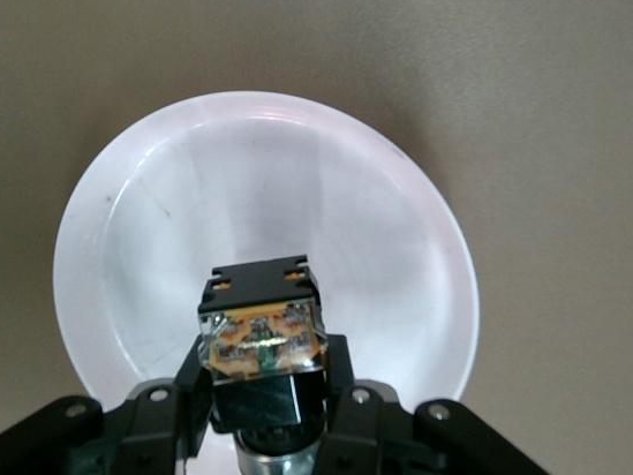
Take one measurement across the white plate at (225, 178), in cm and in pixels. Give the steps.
Physical size ~ 17.9 cm
Edges: (55, 250), (467, 250)
Size in pixels = 467 - 55 = 412 px
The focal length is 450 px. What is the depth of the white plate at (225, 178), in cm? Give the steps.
Distance = focal length * physical size / size in pixels = 450 * 17.9 / 412 = 19.6 cm
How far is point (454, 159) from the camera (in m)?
0.184
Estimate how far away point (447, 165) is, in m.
0.184
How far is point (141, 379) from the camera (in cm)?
21.9
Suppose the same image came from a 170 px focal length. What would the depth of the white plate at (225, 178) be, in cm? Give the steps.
Distance = focal length * physical size / size in pixels = 170 * 17.9 / 412 = 7.4 cm
